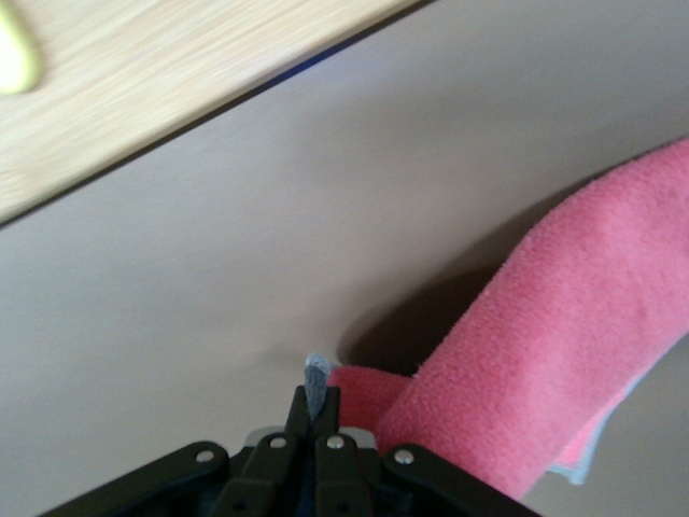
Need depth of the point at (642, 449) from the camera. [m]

0.205 m.

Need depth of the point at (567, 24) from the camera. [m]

0.145 m.

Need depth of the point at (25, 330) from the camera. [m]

0.205 m.

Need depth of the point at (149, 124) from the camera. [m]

0.157 m.

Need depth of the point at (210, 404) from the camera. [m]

0.213 m.

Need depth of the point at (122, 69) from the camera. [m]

0.149 m.

